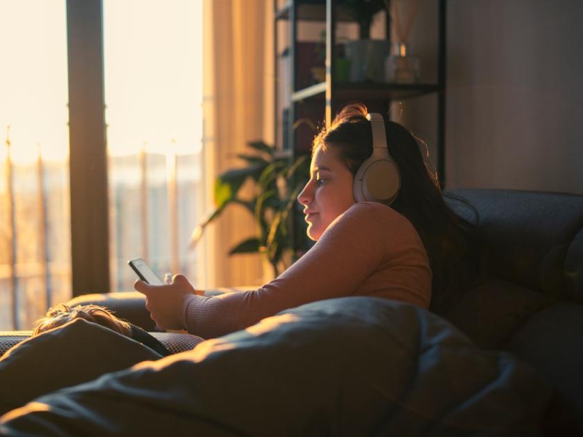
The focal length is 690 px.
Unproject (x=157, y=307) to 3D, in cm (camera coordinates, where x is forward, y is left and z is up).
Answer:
(122, 24, -16)

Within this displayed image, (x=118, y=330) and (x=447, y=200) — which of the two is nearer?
(x=118, y=330)

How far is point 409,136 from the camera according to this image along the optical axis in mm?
1322

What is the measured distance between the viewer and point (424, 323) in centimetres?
71

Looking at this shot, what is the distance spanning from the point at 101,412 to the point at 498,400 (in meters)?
0.35

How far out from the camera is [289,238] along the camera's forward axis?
8.18 ft

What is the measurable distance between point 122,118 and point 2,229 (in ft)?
2.44

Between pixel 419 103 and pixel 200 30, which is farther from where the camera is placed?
pixel 200 30

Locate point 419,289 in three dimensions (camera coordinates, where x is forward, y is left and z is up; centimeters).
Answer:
(113, -21, -12)

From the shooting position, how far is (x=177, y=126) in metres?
3.27

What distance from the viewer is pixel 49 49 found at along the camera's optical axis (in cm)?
289

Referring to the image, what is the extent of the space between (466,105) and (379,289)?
3.52ft

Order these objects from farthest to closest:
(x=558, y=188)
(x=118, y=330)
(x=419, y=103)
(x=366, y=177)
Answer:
(x=419, y=103)
(x=558, y=188)
(x=366, y=177)
(x=118, y=330)

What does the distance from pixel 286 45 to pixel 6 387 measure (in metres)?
2.58

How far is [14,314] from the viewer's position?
3.13 meters

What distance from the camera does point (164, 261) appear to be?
338cm

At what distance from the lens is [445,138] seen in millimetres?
2168

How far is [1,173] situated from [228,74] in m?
1.13

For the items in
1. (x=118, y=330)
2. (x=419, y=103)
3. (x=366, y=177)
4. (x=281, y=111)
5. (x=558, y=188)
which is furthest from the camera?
(x=281, y=111)

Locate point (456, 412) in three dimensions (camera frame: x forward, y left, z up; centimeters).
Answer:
(62, -15, -17)

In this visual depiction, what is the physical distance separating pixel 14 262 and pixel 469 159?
83.7 inches

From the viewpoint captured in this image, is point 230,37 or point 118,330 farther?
point 230,37

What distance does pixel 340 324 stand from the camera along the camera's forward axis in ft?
2.19
